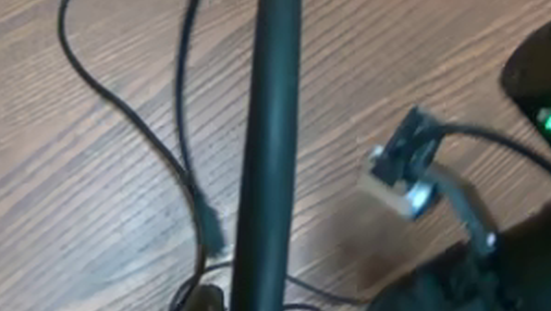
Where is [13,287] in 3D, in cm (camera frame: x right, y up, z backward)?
(-17.6, -8.8, -40.1)

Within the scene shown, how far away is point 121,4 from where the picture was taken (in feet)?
1.553

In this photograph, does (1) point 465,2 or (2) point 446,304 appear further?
(1) point 465,2

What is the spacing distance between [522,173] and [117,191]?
0.321m

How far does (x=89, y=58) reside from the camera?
17.94 inches

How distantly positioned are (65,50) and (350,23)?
9.27 inches

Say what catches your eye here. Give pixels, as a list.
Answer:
- cords (87, 80)

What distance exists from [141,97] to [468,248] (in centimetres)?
27.3

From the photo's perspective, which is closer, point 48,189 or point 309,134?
point 48,189

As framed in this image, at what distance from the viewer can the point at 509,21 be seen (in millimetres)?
541

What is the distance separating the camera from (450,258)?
0.905ft

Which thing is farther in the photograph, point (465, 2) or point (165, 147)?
point (465, 2)

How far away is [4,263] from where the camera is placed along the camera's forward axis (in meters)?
0.404

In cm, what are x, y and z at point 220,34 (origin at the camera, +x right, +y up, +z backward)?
(-4.5, 9.9, -48.3)

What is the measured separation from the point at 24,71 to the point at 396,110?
294mm

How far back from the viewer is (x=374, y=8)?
51.8 centimetres

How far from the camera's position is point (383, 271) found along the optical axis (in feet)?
1.492

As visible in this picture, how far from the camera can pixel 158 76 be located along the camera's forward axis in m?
0.463
